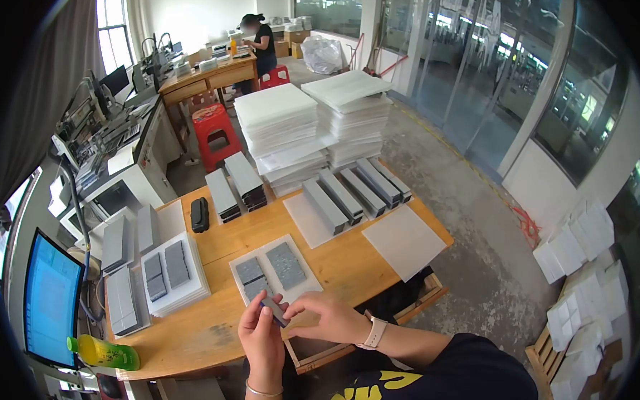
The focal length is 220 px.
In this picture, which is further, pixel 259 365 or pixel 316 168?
pixel 316 168

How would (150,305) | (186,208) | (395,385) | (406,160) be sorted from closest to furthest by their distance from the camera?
(395,385)
(150,305)
(186,208)
(406,160)

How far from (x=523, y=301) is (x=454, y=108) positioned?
76.10 inches

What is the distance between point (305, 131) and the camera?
489 mm

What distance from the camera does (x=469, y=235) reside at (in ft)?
4.444

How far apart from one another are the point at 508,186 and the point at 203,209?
2.474 metres

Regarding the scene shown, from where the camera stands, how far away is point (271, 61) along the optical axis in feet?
7.853

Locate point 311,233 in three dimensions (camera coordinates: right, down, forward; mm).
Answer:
(-19, 78, 507)

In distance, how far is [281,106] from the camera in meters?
0.429

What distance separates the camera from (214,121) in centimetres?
162.8

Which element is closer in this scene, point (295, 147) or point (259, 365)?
point (259, 365)

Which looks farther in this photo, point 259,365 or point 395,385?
point 259,365

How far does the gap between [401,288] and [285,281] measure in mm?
306

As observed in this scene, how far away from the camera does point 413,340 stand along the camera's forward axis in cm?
27.5

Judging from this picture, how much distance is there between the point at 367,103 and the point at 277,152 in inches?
9.48

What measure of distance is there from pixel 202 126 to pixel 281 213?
1429mm

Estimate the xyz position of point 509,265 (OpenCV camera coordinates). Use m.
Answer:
(1.458, 0.479, 1.161)

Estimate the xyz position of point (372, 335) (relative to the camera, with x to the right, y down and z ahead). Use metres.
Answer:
(0.076, 0.199, 0.271)

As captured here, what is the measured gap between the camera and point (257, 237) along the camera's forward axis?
503 mm

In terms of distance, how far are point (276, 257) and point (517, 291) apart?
66.73 inches

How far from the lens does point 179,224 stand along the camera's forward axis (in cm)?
52.9

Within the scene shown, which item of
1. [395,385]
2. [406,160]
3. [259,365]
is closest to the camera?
[395,385]

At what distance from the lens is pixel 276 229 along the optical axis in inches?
20.40
